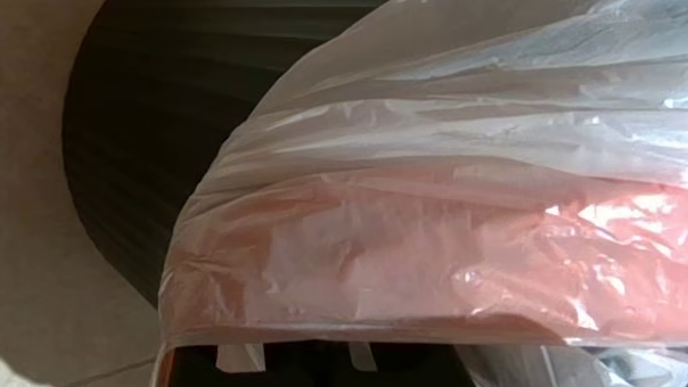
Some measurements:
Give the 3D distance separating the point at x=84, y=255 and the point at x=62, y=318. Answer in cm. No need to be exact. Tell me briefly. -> The straight-line distance between the point at x=84, y=255 and the point at x=62, y=318 is 3 centimetres.
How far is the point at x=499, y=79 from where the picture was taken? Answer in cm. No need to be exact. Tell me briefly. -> The distance between the lens and the point at x=499, y=79 is 10 centimetres.
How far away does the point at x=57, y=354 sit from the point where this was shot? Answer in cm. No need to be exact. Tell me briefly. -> The point at x=57, y=354 is at a depth of 35 centimetres.
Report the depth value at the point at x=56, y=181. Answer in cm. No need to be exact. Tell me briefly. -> The point at x=56, y=181 lies at roughly 33 centimetres from the camera.
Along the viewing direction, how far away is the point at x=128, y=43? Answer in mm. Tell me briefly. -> The point at x=128, y=43 sits 277 millimetres from the camera.
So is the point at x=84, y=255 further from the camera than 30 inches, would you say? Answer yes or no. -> No.
